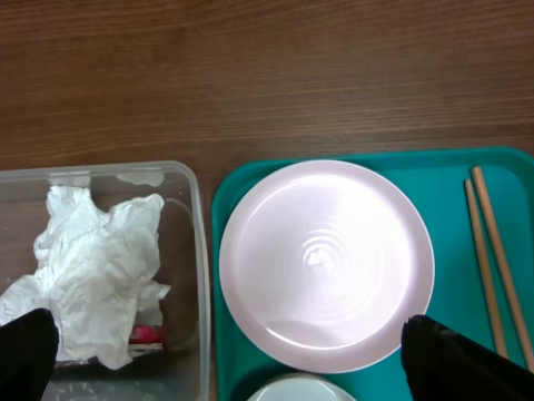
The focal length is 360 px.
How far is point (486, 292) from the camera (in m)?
0.326
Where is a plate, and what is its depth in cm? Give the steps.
Position in the image: (326, 262)
Endpoints: (263, 351), (387, 179)
Span in pixels = sqrt((387 - 263)^2 + (351 - 179)^2) = 212 px
Real span ≈ 19.0 cm
Distance from the camera = focal length * real span / span in pixels = 360 * 19.0 / 212 = 32.3 cm
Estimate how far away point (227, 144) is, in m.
0.361
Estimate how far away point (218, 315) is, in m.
0.341
